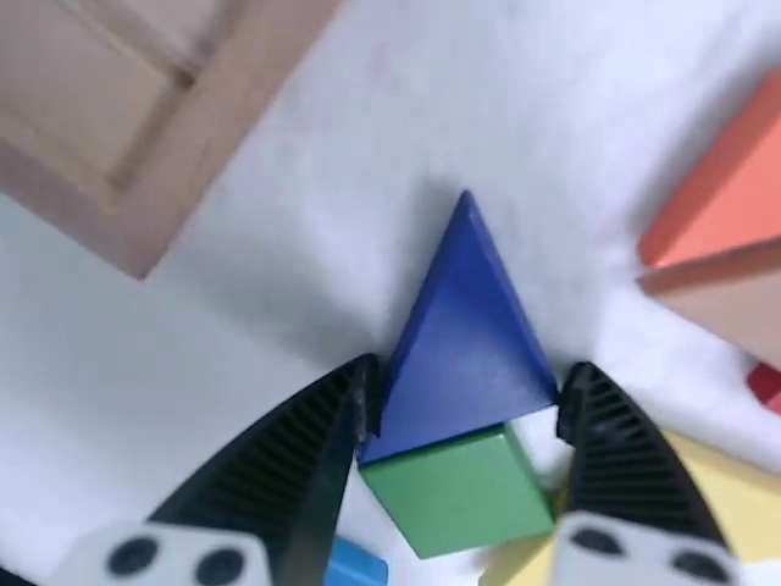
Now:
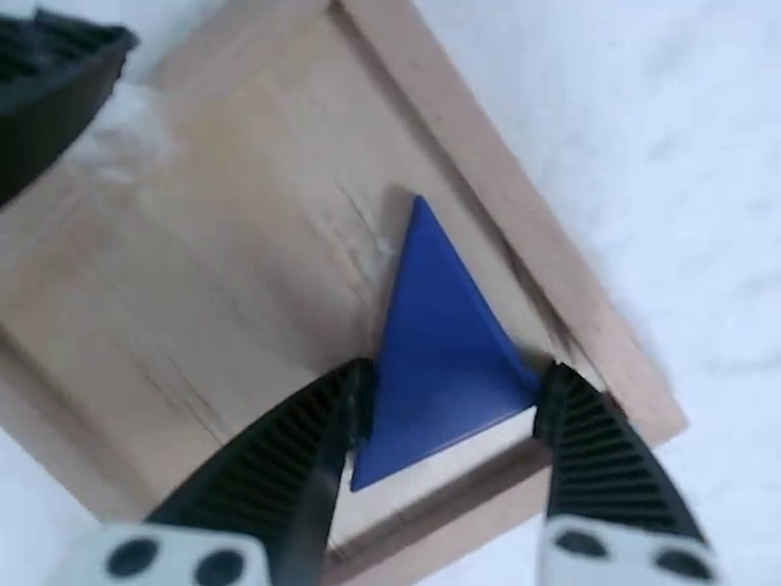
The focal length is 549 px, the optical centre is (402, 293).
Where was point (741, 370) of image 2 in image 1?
out of view
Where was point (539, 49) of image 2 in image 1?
out of view
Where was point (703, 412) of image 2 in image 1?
out of view
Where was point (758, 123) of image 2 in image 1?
out of view
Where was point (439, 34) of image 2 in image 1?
out of view
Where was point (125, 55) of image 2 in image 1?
out of view
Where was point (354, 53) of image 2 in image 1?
out of view
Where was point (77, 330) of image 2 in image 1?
out of view
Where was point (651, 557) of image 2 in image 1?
on the gripper
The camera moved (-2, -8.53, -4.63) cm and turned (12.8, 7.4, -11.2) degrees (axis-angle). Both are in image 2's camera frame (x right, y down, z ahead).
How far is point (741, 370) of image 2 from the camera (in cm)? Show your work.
In image 1: out of view, so can't triangulate
Depth by eye ≈ 11.9 cm
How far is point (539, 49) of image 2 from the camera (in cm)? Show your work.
In image 1: out of view, so can't triangulate
Depth by eye ≈ 9.9 cm
